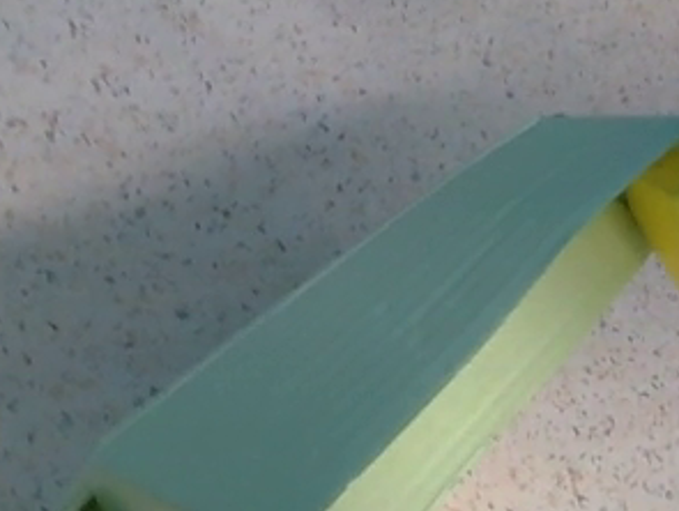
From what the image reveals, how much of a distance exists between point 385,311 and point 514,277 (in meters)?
0.024

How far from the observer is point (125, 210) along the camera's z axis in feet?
0.894

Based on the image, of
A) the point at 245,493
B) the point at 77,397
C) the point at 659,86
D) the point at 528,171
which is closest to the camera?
the point at 245,493

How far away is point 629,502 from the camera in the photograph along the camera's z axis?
319mm

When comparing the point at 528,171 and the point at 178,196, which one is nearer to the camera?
the point at 528,171

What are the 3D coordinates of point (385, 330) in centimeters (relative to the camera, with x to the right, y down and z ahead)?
(0.8, 1.3, 15.8)

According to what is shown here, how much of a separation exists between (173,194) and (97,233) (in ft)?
0.098

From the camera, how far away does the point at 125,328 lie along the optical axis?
0.255m

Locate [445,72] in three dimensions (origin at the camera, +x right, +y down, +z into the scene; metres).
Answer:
(0.043, -0.076, 0.375)

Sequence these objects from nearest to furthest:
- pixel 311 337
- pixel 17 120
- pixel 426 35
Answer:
pixel 311 337
pixel 17 120
pixel 426 35

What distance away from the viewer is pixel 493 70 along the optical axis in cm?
39.2

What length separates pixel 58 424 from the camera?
0.234 metres

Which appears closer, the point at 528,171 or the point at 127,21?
the point at 528,171

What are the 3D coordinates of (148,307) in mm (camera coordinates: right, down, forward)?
(-57, 15, 262)

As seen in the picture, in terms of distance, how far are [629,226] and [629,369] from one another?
14.9 centimetres

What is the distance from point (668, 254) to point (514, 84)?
0.206 meters

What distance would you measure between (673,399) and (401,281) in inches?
8.80

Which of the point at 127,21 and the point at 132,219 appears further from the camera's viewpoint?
the point at 127,21

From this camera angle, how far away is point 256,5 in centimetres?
34.0

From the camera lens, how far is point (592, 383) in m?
0.336

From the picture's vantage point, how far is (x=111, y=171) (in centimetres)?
27.6

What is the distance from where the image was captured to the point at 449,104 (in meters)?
0.368

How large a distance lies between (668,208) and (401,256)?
0.059 metres
